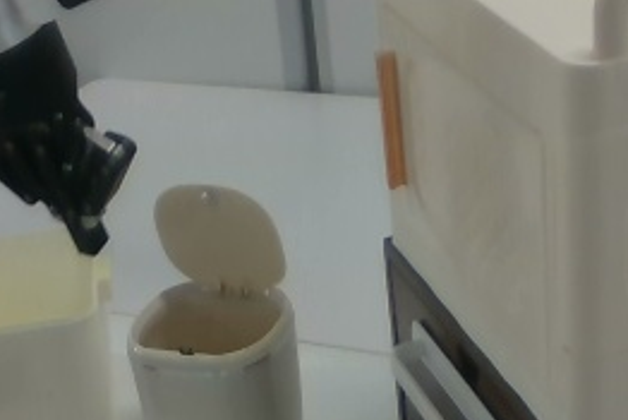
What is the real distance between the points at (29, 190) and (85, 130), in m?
0.080
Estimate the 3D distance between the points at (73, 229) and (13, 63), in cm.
14.9
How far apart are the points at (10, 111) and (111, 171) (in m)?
0.072
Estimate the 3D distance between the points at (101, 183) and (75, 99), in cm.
5.5
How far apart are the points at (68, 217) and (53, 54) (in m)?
0.129
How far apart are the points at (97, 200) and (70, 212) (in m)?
0.031
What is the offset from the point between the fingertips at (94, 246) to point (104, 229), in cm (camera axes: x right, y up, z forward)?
0.8, 0.9, -1.7
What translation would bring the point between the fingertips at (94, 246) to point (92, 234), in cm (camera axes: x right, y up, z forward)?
0.1, 0.5, -2.2
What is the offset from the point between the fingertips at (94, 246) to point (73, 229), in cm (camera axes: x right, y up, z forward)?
-1.2, 0.9, -2.3
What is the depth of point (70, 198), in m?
0.943
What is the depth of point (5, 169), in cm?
95.7
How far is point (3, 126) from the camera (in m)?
0.877
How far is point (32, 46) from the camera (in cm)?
85.3
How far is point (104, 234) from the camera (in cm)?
98.2
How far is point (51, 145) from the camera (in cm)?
90.7
